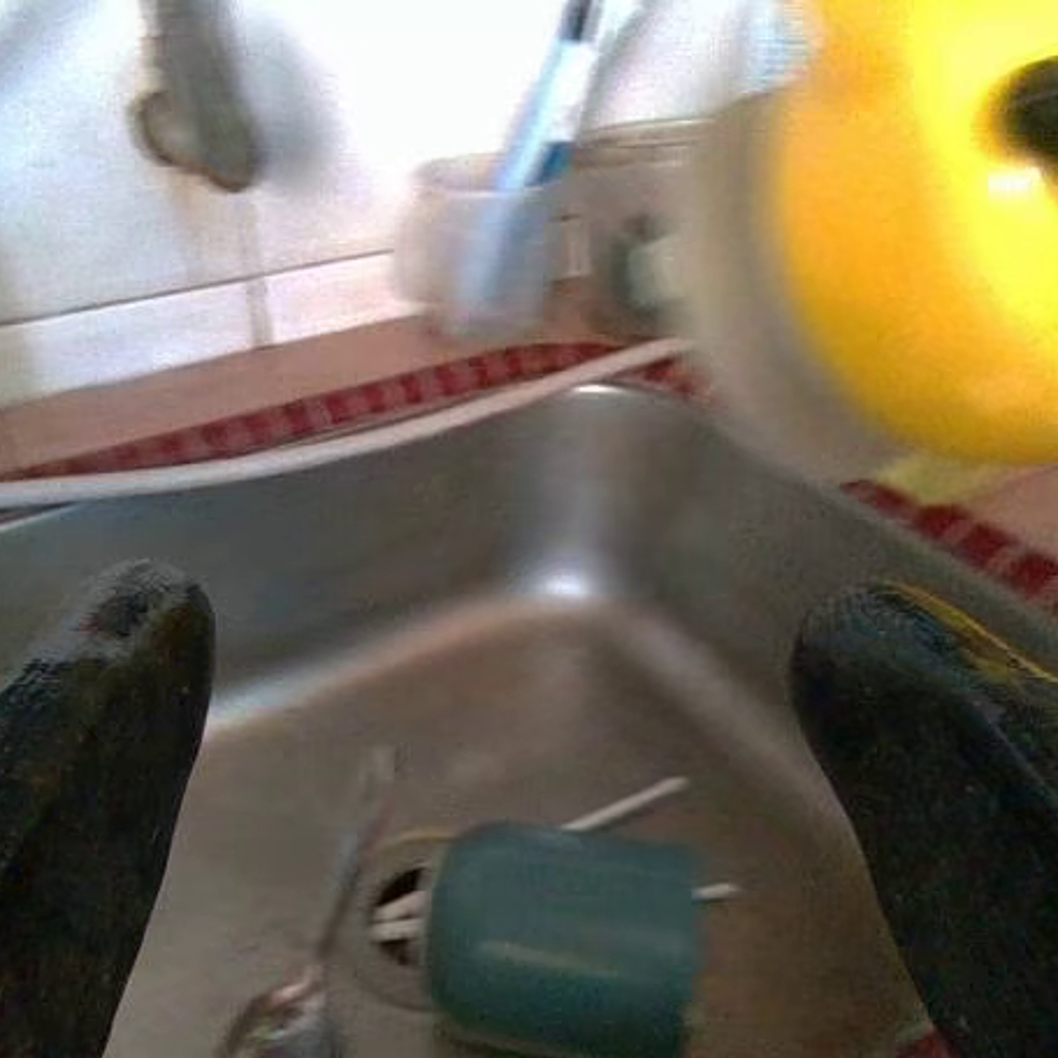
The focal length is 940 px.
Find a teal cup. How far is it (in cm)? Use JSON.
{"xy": [562, 933], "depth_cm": 31.6}
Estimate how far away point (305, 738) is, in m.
0.46
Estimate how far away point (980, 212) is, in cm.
16.1
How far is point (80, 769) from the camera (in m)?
0.07
